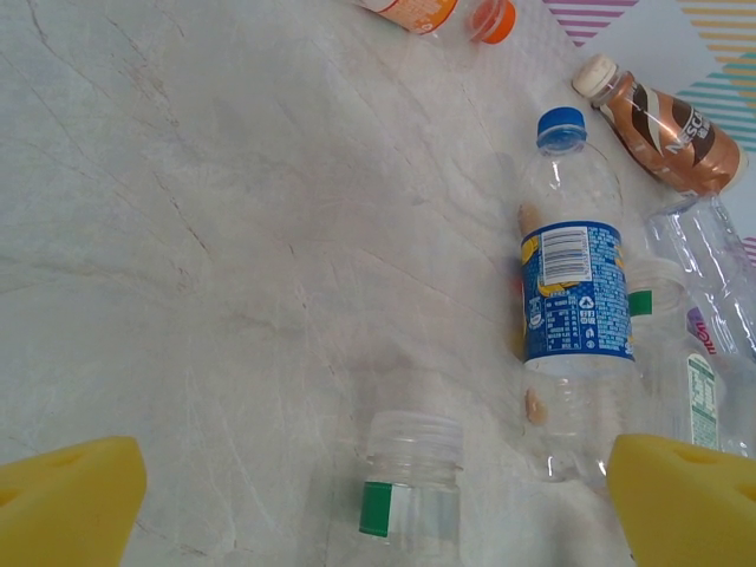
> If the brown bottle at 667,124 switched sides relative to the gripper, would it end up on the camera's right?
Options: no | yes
no
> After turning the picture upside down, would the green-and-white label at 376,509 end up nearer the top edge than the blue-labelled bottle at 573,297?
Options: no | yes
yes
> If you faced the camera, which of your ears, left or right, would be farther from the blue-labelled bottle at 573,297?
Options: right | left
right
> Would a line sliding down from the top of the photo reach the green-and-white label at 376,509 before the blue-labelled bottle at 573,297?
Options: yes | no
no
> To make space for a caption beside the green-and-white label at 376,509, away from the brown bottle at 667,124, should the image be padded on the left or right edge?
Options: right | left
left
